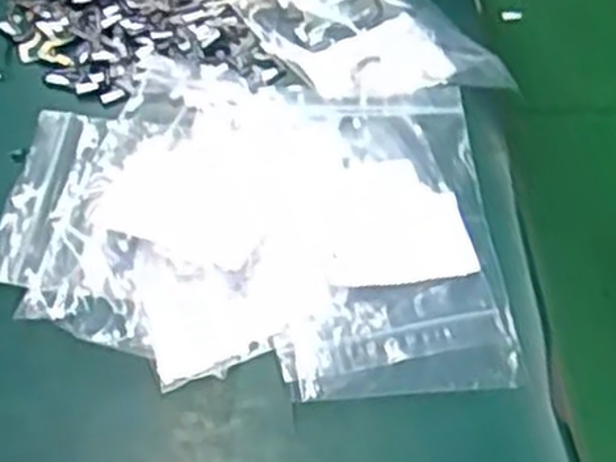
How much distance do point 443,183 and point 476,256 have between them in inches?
1.54

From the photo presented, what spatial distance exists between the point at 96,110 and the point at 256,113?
3.17 inches

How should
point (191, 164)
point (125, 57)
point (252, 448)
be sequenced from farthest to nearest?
point (125, 57) > point (191, 164) > point (252, 448)

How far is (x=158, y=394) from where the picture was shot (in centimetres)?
37.8

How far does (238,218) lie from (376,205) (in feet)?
0.210

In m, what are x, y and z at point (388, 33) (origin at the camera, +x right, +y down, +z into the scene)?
(0.042, -0.103, 0.492)

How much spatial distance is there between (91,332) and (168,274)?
4.1 cm

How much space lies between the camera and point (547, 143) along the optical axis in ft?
1.552

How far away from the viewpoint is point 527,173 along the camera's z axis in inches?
17.98

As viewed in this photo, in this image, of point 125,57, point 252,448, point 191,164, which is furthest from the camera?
point 125,57

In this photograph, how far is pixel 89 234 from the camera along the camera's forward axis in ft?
1.336

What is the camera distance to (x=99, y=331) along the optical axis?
38.2 cm

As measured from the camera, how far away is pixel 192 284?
15.82 inches

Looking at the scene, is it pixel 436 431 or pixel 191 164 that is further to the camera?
pixel 191 164

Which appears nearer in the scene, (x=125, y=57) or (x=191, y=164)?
(x=191, y=164)

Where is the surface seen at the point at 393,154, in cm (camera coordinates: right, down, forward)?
(4.0, -3.6, 44.4)

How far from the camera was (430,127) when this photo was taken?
447mm

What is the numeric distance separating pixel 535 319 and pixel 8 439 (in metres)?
0.221

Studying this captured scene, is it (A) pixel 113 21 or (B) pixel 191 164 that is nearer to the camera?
(B) pixel 191 164

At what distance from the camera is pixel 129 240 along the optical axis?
1.322ft

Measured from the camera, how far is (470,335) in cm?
39.6

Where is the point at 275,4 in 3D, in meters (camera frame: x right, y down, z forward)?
(-0.017, -0.120, 0.503)
